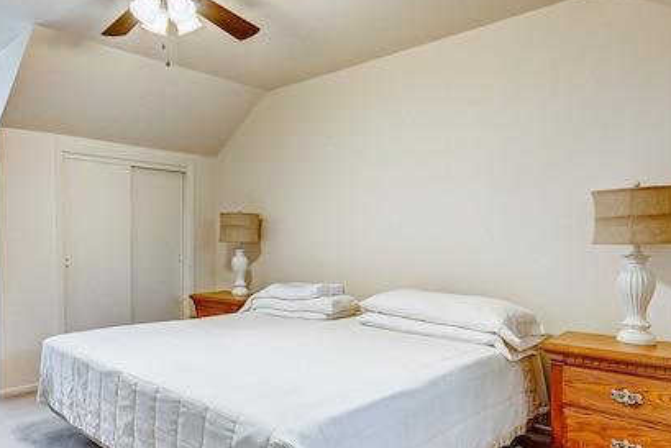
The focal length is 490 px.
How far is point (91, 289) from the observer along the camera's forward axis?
4.03m

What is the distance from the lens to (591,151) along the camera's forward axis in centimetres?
300

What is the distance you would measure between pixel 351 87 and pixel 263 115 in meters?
1.04

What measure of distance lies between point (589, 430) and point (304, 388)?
153 cm

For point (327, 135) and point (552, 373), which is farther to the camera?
point (327, 135)

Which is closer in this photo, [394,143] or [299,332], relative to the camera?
[299,332]

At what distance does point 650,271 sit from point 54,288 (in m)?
4.01

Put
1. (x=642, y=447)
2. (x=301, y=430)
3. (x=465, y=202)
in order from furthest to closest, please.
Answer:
(x=465, y=202) > (x=642, y=447) > (x=301, y=430)

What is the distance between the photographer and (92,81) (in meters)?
3.54

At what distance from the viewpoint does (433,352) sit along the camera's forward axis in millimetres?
2402

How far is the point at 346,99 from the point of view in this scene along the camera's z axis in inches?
158

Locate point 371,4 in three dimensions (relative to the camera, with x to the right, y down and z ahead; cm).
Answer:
(18, -124, 292)

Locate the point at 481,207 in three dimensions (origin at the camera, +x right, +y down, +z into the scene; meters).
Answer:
(0.92, -0.10, 3.34)

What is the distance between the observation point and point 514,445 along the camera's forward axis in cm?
282

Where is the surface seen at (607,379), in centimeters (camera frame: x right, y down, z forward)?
(124, 73, 243)

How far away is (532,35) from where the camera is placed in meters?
3.19

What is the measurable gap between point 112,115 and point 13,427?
96.7 inches

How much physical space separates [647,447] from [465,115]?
2095mm

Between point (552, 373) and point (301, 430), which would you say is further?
point (552, 373)

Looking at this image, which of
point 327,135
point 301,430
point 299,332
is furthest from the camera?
point 327,135

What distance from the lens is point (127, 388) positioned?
1.97m

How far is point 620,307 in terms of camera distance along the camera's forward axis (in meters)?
2.86

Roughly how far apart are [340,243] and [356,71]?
135 cm
